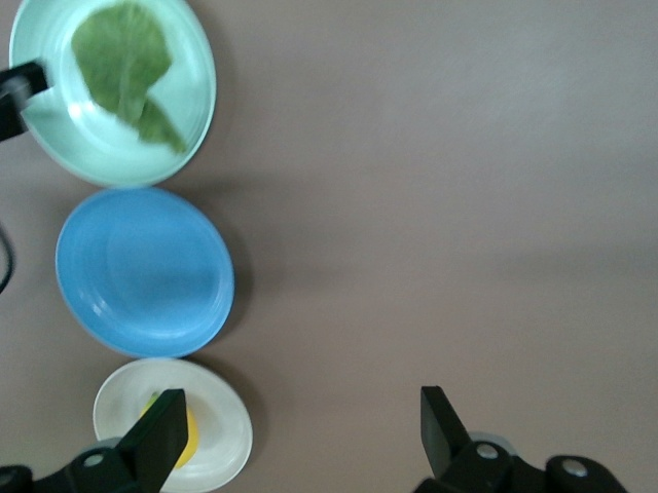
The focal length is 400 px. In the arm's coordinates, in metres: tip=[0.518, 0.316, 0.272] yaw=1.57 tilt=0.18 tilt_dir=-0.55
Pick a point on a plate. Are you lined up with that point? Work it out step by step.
Plate: at (145, 269)
Spot straight below the gripper: (342, 236)
Offset right in the image: about -0.220 m
Offset up in the image: about -0.038 m
Image right, in the arm's axes = (cos(yaw), sin(yaw)) = (cos(1.57), sin(1.57)) = (0.001, 1.000)
Image up, in the arm's axes = (-sin(yaw), cos(yaw)) = (-1.000, 0.001)
Move = offset right * image right + offset up * image up = -0.220 * (0.001, 1.000) + (-0.038) * (-1.000, 0.001) = (0.038, -0.220) m
Target = tip + move = (0.518, 0.316) + (0.038, -0.220) = (0.556, 0.096) m
Distance to move = sqrt(0.038^2 + (-0.220)^2) = 0.223 m
Lined up (within 0.02 m)? 0.223 >= 0.02, so no
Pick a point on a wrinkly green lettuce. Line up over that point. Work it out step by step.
Wrinkly green lettuce: at (119, 43)
Spot straight below the gripper: (342, 236)
Offset right in the image: about -0.209 m
Offset up in the image: about 0.190 m
Image right, in the arm's axes = (cos(yaw), sin(yaw)) = (cos(1.57), sin(1.57)) = (0.001, 1.000)
Image up, in the arm's axes = (-sin(yaw), cos(yaw)) = (-1.000, 0.001)
Move = offset right * image right + offset up * image up = -0.209 * (0.001, 1.000) + 0.190 * (-1.000, 0.001) = (-0.190, -0.209) m
Target = tip + move = (0.518, 0.316) + (-0.190, -0.209) = (0.328, 0.107) m
Distance to move = sqrt((-0.190)^2 + (-0.209)^2) = 0.282 m
Lined up already (within 0.02 m)? 0.282 >= 0.02, so no
